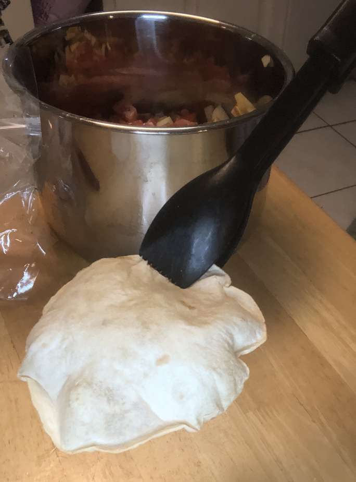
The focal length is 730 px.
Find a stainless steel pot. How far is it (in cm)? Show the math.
Position in the image: (131, 157)
Opposite edges: (48, 216), (241, 28)
Span in the image = sqrt((241 - 48)^2 + (216 - 28)^2) = 269 px
Real span: about 22.1 cm
Depth = focal length * real span / span in the image = 730 * 22.1 / 269 = 60.0 cm
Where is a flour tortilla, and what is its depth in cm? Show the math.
Position in the image: (137, 356)
Opposite edges: (29, 387), (262, 316)
Span in the image = sqrt((262 - 29)^2 + (387 - 316)^2) = 244 px
Real span: about 16.7 cm
Depth = focal length * real span / span in the image = 730 * 16.7 / 244 = 50.0 cm
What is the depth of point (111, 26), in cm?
67.3
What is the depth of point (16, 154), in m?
0.616
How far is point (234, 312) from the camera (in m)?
0.524
